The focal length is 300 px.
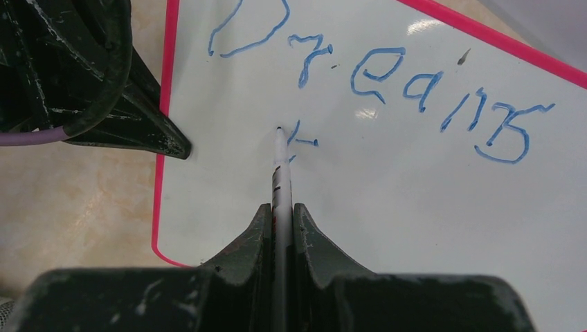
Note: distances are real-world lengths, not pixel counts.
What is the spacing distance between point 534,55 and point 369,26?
79 mm

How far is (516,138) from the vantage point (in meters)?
0.163

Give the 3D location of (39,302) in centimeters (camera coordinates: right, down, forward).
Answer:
(-2.7, 1.4, 3.1)

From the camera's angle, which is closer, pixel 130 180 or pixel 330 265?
pixel 330 265

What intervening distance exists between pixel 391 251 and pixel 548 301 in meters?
0.153

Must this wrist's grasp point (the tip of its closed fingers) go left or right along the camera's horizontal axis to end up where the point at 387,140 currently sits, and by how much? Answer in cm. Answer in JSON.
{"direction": "right", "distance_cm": 5.9}

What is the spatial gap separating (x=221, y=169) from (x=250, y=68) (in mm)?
77

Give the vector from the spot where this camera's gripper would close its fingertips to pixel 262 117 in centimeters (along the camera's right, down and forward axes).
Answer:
(-1.4, -5.0, 2.9)

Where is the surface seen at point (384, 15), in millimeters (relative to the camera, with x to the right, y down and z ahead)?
(42, -71, 137)

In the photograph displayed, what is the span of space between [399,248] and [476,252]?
0.190 ft

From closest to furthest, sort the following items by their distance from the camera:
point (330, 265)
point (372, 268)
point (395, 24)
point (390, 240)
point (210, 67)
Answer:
point (330, 265) → point (395, 24) → point (210, 67) → point (390, 240) → point (372, 268)

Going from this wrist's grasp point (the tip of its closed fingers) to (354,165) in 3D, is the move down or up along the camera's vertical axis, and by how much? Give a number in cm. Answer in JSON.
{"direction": "up", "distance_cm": 2.2}

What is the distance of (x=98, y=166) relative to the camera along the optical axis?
33.6 cm

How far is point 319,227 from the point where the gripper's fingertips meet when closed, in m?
0.093

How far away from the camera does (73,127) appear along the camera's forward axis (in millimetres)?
146

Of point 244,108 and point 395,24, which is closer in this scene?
point 395,24

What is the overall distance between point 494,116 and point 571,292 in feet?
0.658

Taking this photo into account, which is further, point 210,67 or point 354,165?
point 354,165

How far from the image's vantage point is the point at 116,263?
32.9cm

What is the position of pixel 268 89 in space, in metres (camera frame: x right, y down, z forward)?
(-0.014, -0.044, 0.167)

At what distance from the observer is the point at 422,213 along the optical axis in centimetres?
20.9

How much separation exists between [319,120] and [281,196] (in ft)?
0.185

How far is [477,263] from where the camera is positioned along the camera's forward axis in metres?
0.238

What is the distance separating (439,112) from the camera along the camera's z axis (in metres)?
0.161

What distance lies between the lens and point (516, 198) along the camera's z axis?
18.9 cm

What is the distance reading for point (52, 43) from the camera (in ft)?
0.492

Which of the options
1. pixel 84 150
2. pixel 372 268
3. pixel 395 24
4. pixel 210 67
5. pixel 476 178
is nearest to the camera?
pixel 395 24
